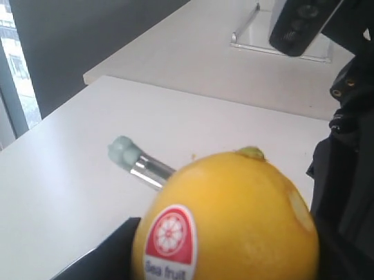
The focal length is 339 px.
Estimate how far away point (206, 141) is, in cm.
49.2
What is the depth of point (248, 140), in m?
0.50
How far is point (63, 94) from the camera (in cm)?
75.6
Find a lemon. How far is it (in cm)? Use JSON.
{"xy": [228, 242], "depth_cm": 8.4}
